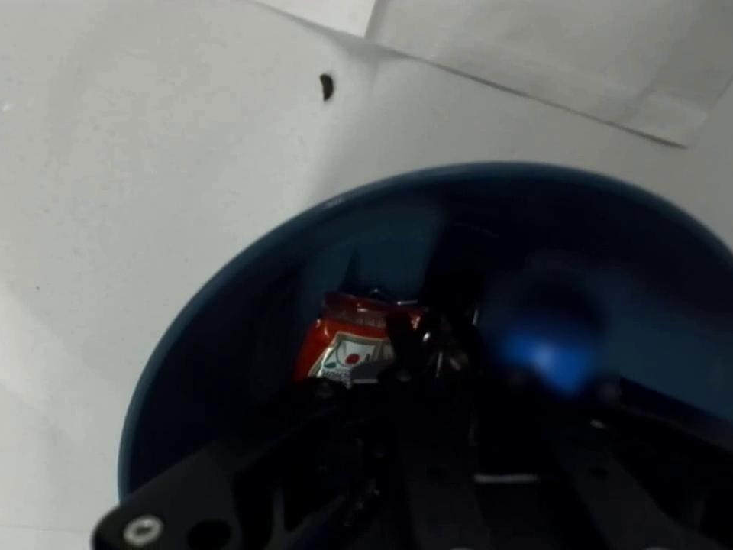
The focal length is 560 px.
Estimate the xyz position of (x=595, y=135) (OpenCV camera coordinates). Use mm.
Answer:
(73, -45, 185)

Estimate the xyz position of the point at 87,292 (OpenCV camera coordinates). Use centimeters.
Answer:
(-9.1, 0.6, 17.8)

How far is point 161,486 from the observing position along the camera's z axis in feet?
0.30

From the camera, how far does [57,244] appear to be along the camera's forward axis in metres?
0.17

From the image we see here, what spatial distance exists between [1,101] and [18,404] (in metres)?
0.10

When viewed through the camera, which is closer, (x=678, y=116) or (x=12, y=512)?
(x=678, y=116)

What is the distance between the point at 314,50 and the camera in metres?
0.16

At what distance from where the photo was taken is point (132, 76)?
6.06 inches

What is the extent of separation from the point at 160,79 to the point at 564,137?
0.409 ft

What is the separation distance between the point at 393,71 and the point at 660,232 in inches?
3.32

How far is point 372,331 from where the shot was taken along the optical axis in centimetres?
17.4

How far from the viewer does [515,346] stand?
18.0 centimetres

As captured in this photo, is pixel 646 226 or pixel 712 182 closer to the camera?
pixel 646 226

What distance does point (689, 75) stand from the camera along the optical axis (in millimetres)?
180

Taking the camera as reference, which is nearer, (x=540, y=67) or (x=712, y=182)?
(x=540, y=67)

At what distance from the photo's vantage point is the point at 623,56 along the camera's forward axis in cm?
17.3

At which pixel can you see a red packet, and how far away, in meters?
(350, 353), 0.175 meters
